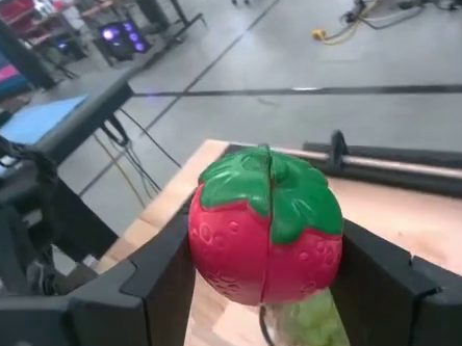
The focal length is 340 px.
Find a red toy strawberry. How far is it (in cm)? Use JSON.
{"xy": [264, 221], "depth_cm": 7.7}
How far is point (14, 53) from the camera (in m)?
0.58
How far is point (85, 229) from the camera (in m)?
0.82
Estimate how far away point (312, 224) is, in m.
0.08
